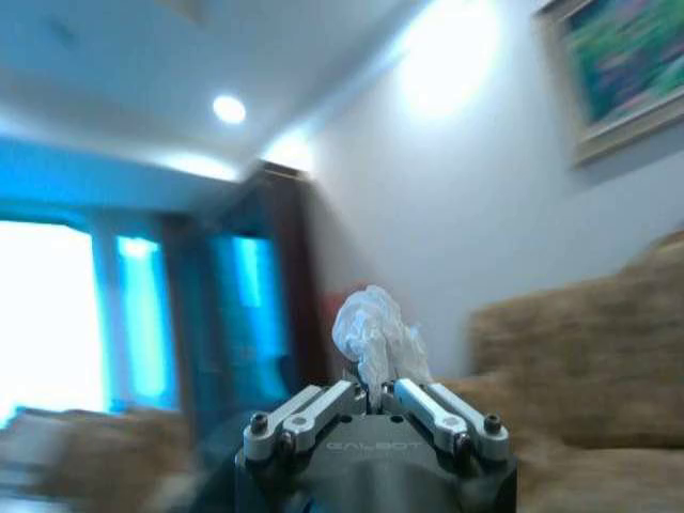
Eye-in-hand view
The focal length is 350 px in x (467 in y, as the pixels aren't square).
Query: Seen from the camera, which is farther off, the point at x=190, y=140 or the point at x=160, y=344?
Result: Between the point at x=190, y=140 and the point at x=160, y=344, the one lying at greater depth is the point at x=160, y=344.
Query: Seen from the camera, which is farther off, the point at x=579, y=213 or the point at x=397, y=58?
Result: Between the point at x=579, y=213 and the point at x=397, y=58, the one lying at greater depth is the point at x=397, y=58.
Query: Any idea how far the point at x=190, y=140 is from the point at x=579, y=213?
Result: The 3D distance between the point at x=190, y=140 and the point at x=579, y=213 comes to 2.88 metres.
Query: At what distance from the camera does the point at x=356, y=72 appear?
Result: The distance from the camera to the point at x=356, y=72 is 2.65 metres.
